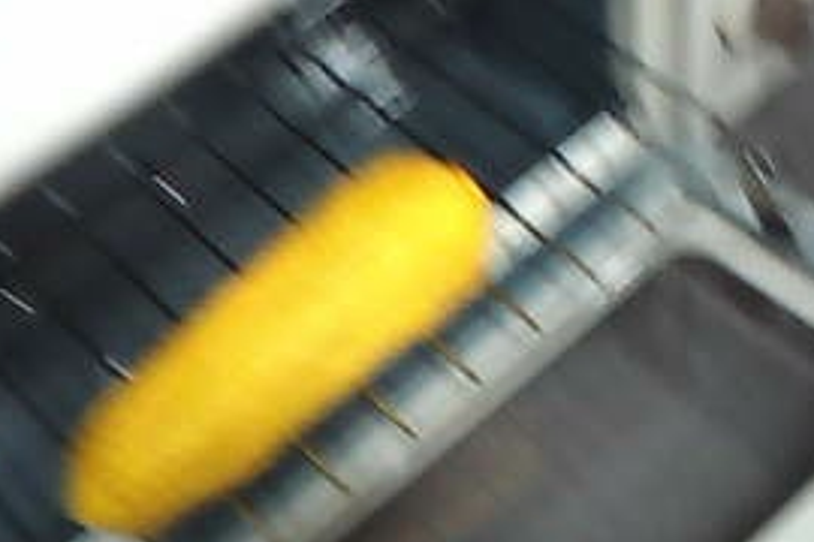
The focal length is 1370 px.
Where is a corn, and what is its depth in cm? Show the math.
Location: (381, 260)
Opposite edges: (73, 515), (472, 184)
Size in the image = √((472 − 73)² + (515 − 184)²) = 518 px
Real size ≈ 14.3 cm
Distance from the camera = focal length × real size / size in the image = 1370 × 14.3 / 518 = 37.8 cm
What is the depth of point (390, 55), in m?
0.51
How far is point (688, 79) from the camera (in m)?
0.44
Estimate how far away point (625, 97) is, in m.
0.43
